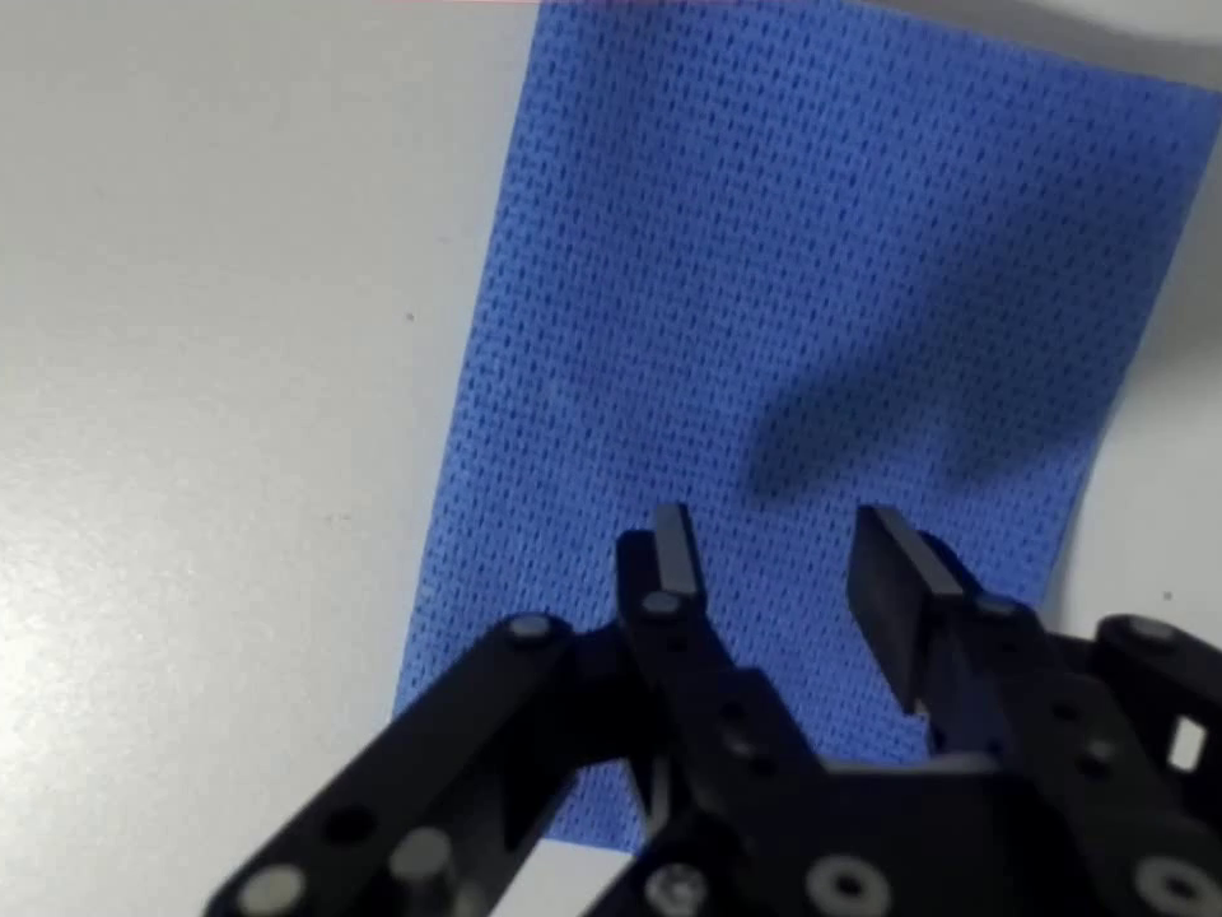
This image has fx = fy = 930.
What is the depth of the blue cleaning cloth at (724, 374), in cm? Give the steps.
Physical size ≈ 13.3 cm
Edge pixels: (474, 321), (1092, 452)
Apparent size = sqrt((1092 - 474)^2 + (452 - 321)^2) = 632 px
Distance from the camera = focal length * physical size / apparent size = 930 * 13.3 / 632 = 19.6 cm
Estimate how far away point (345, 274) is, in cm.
19.4
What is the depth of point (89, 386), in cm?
20.0
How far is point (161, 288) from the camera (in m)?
0.195
